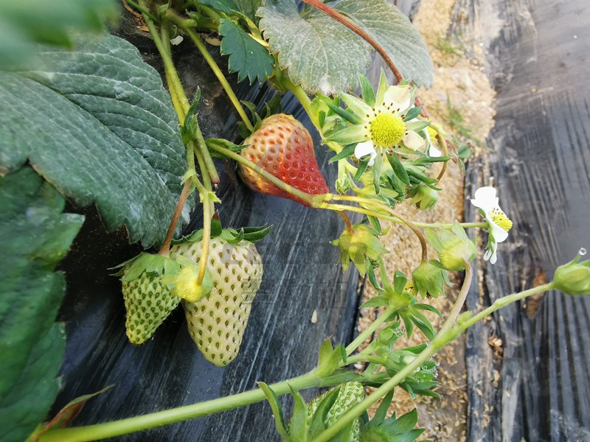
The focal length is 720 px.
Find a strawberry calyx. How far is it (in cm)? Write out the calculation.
Location: (228, 234)
Opposite edges: (172, 240), (270, 230)
Span in the image = sqrt((270 - 172)^2 + (240 - 230)^2) = 99 px
Physical span: about 3.1 cm
Distance from the camera = focal length * physical span / span in the image = 720 * 3.1 / 99 = 22.5 cm
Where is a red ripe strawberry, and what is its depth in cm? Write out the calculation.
Location: (282, 158)
Opposite edges: (259, 128), (314, 194)
Span in the image = sqrt((314 - 259)^2 + (194 - 128)^2) = 86 px
Physical span: about 3.1 cm
Distance from the camera = focal length * physical span / span in the image = 720 * 3.1 / 86 = 26.0 cm
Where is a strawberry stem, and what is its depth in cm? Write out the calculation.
Location: (212, 65)
Opposite edges: (170, 9), (253, 129)
Span in the image = sqrt((253 - 170)^2 + (129 - 9)^2) = 146 px
Physical span: about 5.4 cm
Distance from the camera = focal length * physical span / span in the image = 720 * 5.4 / 146 = 26.6 cm
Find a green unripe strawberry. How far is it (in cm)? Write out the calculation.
Location: (223, 295)
Opposite edges: (216, 365), (228, 230)
Span in the image = sqrt((228 - 216)^2 + (365 - 230)^2) = 136 px
Physical span: about 4.3 cm
Distance from the camera = focal length * physical span / span in the image = 720 * 4.3 / 136 = 22.8 cm
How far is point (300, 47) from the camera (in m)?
0.267
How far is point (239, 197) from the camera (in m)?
0.278
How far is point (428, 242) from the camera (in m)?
0.220
